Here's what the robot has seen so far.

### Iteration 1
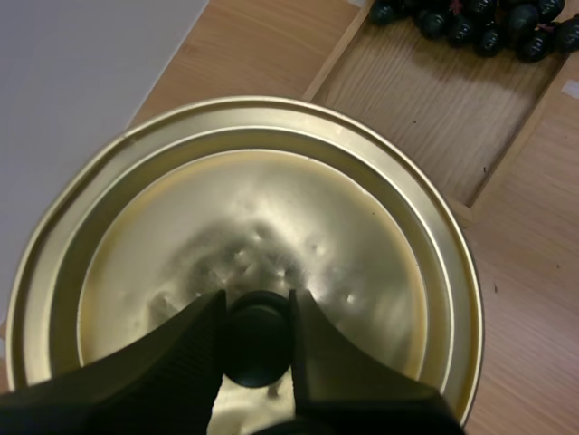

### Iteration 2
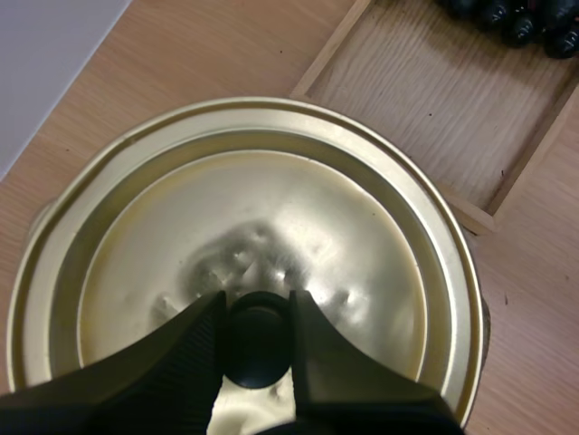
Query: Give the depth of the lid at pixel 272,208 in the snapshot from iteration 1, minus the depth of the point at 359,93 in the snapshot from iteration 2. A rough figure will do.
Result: -0.10m
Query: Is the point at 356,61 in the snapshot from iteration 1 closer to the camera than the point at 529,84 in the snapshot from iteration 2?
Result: no
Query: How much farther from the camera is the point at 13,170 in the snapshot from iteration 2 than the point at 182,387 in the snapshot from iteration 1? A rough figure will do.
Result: 0.17m
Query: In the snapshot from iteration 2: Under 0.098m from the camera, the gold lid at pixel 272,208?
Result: no
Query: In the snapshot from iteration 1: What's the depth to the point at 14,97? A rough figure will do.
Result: 0.32m
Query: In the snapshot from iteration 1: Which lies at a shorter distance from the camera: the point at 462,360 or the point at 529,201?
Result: the point at 462,360
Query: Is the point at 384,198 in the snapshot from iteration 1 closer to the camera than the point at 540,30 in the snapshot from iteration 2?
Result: yes
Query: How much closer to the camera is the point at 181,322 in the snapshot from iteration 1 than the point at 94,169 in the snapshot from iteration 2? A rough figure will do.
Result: 0.03m
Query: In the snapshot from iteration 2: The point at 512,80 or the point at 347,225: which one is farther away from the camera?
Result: the point at 512,80
